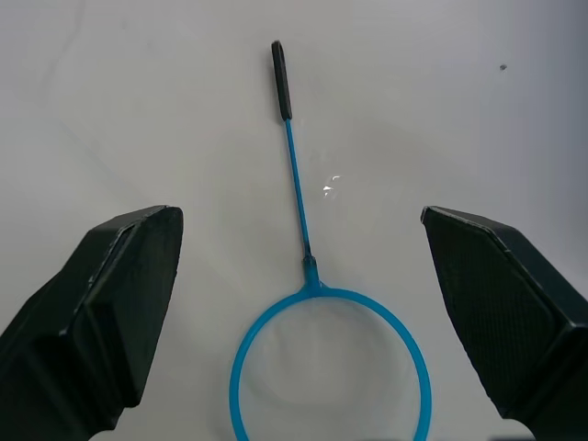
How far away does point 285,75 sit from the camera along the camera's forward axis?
149 millimetres

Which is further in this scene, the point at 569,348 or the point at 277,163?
the point at 277,163

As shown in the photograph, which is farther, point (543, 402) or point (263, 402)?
point (263, 402)

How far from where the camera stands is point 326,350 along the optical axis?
0.13 meters

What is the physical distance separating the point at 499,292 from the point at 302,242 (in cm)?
7.8

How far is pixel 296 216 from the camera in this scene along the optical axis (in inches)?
5.49

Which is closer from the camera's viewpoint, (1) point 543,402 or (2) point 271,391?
(1) point 543,402

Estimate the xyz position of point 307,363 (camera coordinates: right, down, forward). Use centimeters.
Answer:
(0.6, 5.1, 12.6)

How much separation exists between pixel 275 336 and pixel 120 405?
2.69 inches

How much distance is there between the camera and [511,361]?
65mm

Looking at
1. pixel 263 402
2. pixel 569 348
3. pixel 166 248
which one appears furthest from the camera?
pixel 263 402

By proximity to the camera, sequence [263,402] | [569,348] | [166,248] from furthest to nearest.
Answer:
[263,402] → [166,248] → [569,348]

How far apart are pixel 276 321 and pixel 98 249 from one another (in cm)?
7.8

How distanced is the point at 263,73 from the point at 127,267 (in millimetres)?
113

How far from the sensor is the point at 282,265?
0.444ft

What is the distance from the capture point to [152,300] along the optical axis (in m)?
0.08

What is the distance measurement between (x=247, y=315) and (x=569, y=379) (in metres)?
0.10

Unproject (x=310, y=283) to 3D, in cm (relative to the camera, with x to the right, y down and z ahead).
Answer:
(0.7, 2.4, 13.1)

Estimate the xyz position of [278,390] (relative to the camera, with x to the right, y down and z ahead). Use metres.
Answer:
(-0.004, 0.060, 0.125)

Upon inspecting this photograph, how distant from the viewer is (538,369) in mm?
60

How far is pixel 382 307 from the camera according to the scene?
4.95 inches

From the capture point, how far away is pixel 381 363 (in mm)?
122
